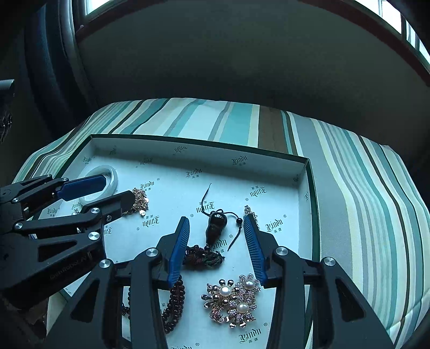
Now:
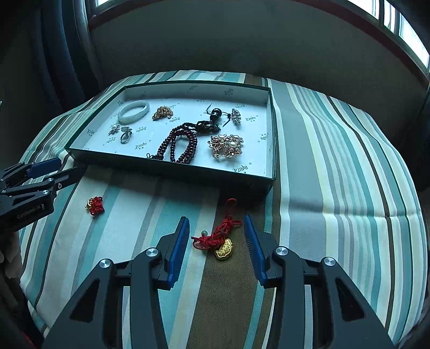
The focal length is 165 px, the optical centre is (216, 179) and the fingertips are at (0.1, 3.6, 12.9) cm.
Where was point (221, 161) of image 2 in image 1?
[221, 324]
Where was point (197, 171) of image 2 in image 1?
out of view
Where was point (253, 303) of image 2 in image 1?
out of view
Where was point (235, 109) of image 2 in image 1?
[250, 204]
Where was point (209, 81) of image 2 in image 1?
[207, 142]
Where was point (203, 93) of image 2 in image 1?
[197, 158]
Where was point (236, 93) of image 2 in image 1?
[252, 163]
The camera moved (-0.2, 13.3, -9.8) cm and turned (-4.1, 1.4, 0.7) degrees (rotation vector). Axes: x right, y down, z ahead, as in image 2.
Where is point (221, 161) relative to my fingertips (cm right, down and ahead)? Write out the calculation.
Match in image 1: (221, 324)
Lens distortion: too large to triangulate
Depth: about 20.3 cm
Right of the camera = (x - centre x) * depth / focal length = (221 - 216) * 20.3 / 165 = 0.6 cm
Down from the camera = (y - centre y) * depth / focal length = (161 - 179) * 20.3 / 165 = -2.2 cm
From the fingertips = (right, down, depth) - fingertips = (0.6, -2.2, 20.3) - (0.1, 3.6, 12.9) = (0.5, -5.8, 7.4) cm
Between the fingers? no
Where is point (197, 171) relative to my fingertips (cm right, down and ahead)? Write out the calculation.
Match in image 1: out of view, so can't triangulate
Depth: about 16.0 cm
Right of the camera = (x - centre x) * depth / focal length = (197 - 216) * 16.0 / 165 = -1.8 cm
Down from the camera = (y - centre y) * depth / focal length = (171 - 179) * 16.0 / 165 = -0.8 cm
From the fingertips = (right, down, depth) - fingertips = (-1.8, -0.8, 16.0) - (0.1, 3.6, 12.9) = (-1.9, -4.4, 3.1) cm
Between the fingers? no
